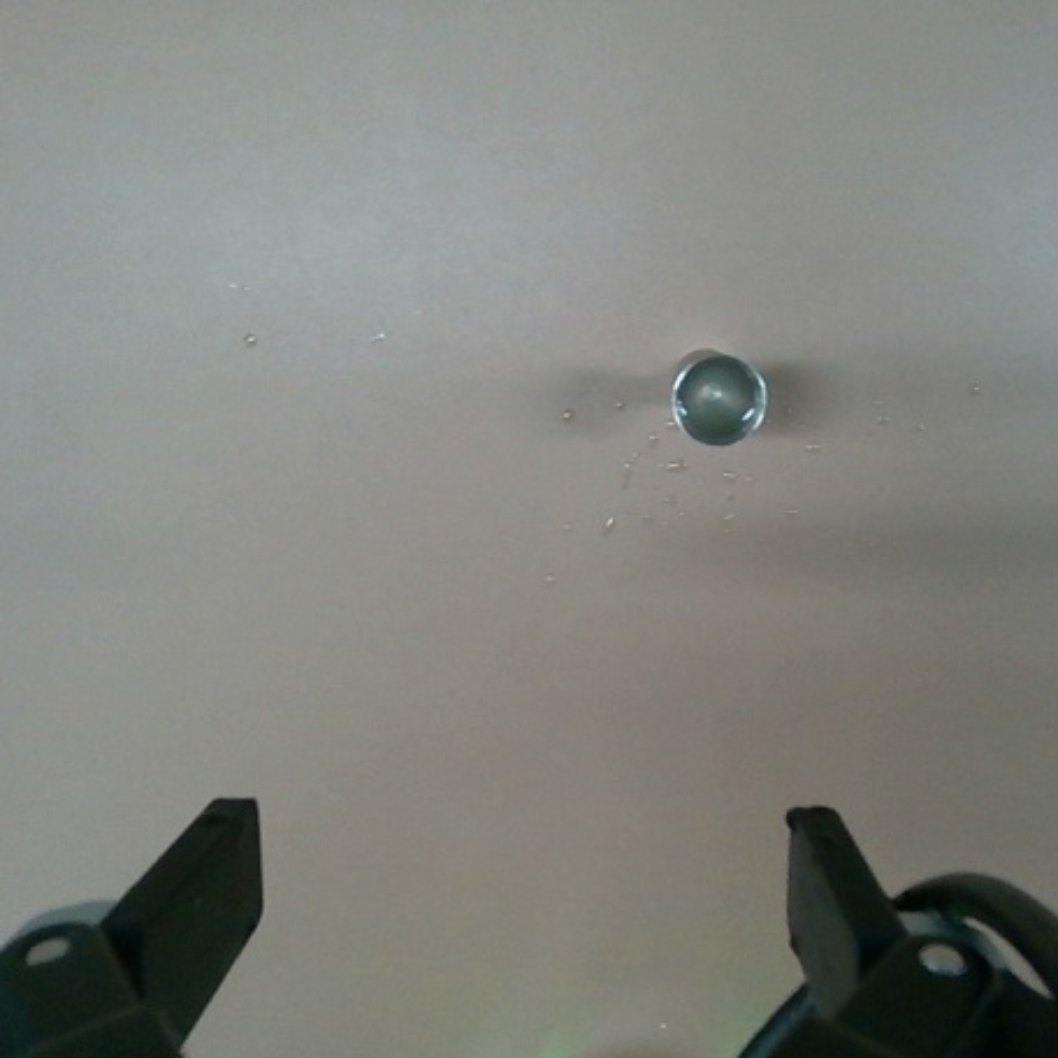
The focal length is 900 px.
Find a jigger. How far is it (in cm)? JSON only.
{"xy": [720, 393], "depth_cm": 46.8}
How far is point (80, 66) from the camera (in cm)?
56.2
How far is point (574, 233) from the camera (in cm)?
56.2
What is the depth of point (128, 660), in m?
0.66
